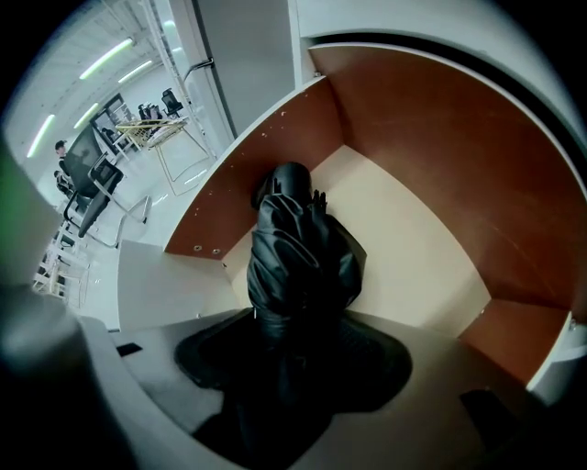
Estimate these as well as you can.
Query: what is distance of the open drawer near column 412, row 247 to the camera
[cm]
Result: around 11.5cm
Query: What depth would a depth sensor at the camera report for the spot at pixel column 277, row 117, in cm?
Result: around 10.3cm
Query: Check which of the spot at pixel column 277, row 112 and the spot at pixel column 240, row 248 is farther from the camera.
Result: the spot at pixel column 240, row 248
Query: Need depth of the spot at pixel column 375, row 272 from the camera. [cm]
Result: around 12.7cm
